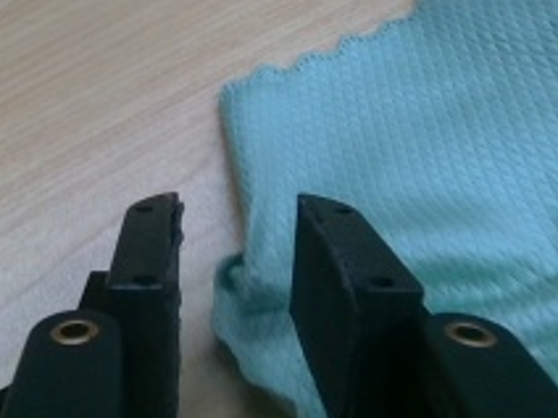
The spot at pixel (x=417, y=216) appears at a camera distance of 12.2 cm.
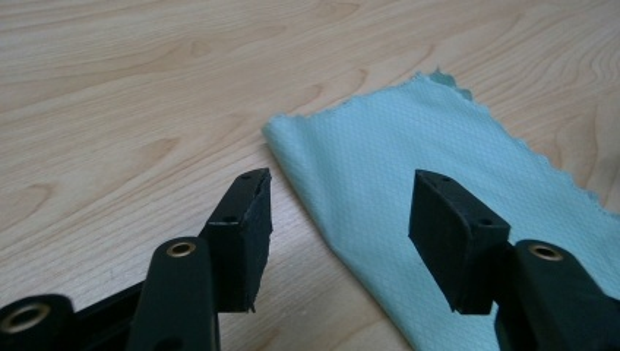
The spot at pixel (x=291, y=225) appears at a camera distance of 13.2 cm.
